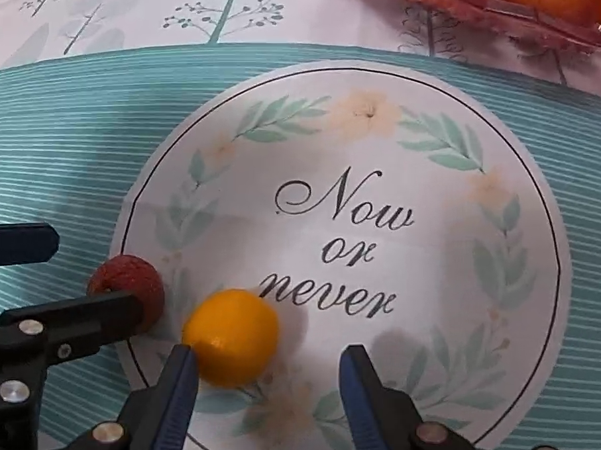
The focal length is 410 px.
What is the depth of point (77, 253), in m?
0.186
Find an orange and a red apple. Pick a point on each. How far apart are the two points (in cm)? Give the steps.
Orange: pixel (231, 333), depth ≈ 13.0 cm
Red apple: pixel (128, 273), depth ≈ 14.9 cm
Difference across the image ≈ 4.6 cm
Depth difference = 14.9 - 13.0 = 1.9 cm
Straight-line distance = sqrt(difference across the image^2 + depth difference^2) = sqrt(4.6^2 + 1.9^2) = 5.0 cm
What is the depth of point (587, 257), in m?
0.137
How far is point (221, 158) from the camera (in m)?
0.189
